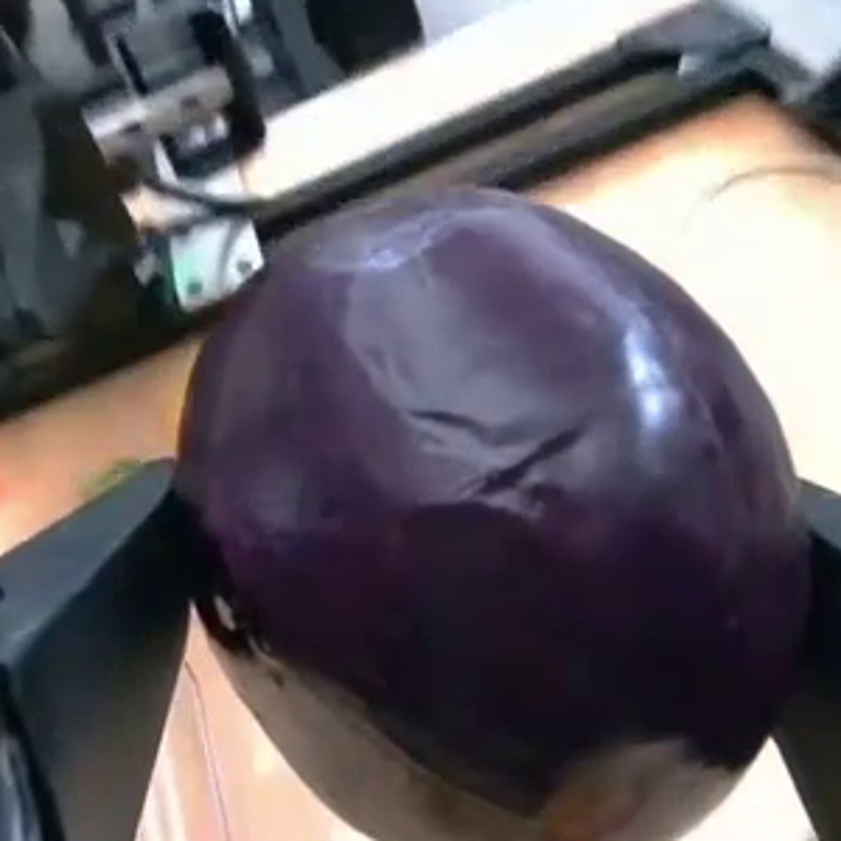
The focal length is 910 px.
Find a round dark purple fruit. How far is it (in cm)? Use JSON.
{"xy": [491, 520], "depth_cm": 7.4}
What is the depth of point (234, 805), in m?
0.32
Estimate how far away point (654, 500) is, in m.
0.07
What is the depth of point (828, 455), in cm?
33.6
